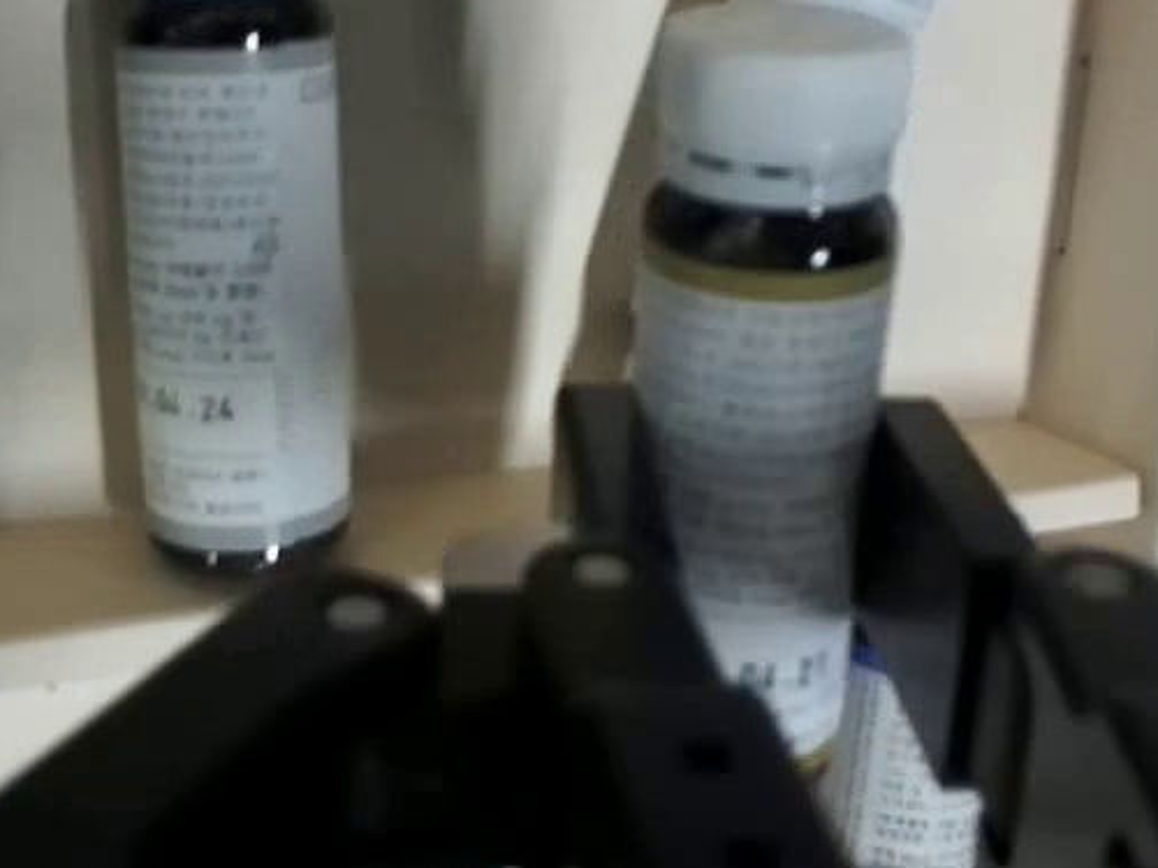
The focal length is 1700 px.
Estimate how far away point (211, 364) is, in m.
0.183
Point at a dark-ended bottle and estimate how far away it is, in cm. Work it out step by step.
Position in the image: (230, 59)
Edge pixels: (127, 218), (339, 206)
Apparent span = √((339 − 127)² + (218 − 206)²) = 212 px
Actual span ≈ 2.3 cm
Depth = focal length × actual span ÷ apparent span = 1700 × 2.3 ÷ 212 = 18.4 cm
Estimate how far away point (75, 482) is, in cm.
20.4
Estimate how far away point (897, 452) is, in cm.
16.0
